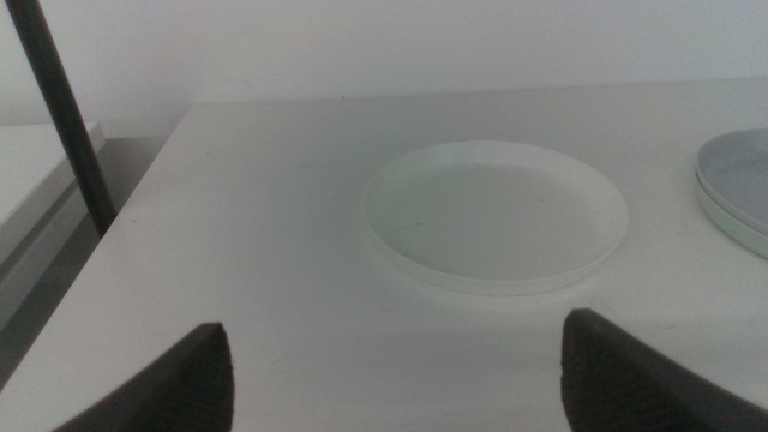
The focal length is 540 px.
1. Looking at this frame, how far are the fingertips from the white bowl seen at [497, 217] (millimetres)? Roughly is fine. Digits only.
299
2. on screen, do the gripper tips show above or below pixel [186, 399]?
above
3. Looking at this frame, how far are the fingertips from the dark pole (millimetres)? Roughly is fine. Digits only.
411
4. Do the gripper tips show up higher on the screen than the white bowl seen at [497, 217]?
no
